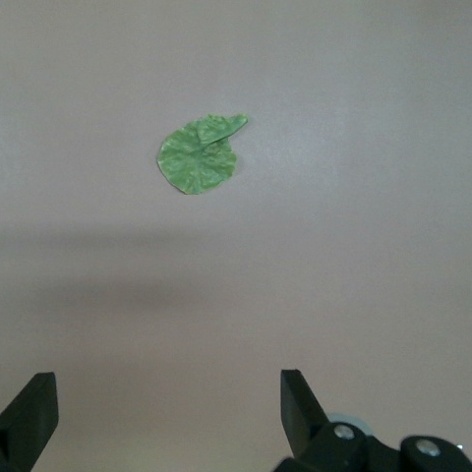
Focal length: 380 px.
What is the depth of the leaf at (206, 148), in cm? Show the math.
True size ≈ 10.0 cm
Edge pixels: (190, 122), (225, 179)
Size in the image = √((225 - 190)² + (179 - 122)²) = 67 px
Depth = focal length · true size / size in the image = 380 · 10.0 / 67 = 56.7 cm
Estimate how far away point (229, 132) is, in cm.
56.9
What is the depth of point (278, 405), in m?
0.632
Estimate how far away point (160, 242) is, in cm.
60.0
